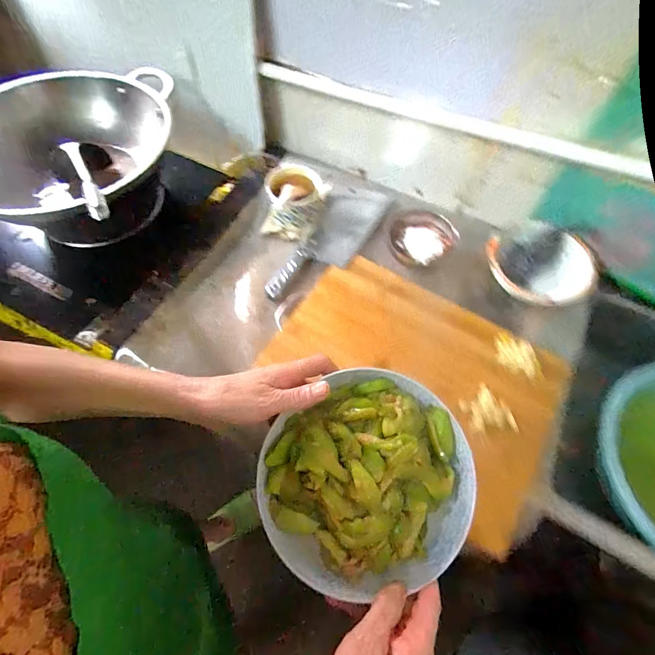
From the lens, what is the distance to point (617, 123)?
0.450 metres

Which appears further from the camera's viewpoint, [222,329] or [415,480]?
[222,329]

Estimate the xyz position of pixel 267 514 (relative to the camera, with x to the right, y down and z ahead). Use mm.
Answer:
(-52, 163, 319)

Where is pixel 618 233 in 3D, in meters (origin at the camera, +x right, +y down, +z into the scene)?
(0.441, -0.143, 0.556)

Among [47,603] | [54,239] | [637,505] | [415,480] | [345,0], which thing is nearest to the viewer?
[47,603]

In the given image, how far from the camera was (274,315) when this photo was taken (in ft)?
1.834

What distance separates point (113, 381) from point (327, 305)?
31.6cm

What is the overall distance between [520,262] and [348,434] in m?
0.426

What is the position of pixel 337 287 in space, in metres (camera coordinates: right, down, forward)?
(0.015, -0.063, 0.573)

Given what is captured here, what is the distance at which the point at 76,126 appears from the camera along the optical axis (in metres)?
0.632

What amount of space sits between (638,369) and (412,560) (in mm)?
510

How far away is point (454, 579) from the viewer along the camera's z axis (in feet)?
3.456

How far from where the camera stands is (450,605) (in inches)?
39.85

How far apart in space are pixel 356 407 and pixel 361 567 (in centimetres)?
13.3

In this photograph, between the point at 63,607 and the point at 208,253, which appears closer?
the point at 63,607

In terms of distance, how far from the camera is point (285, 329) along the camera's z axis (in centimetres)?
55.6

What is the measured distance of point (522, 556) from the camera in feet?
3.211

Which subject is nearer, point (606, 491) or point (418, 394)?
point (418, 394)

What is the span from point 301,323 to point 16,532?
0.400 meters

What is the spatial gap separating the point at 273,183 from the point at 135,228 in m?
0.270

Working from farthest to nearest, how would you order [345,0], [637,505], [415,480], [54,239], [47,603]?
1. [54,239]
2. [345,0]
3. [637,505]
4. [415,480]
5. [47,603]

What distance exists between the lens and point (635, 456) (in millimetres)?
585

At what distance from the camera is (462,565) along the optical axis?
1.062 meters
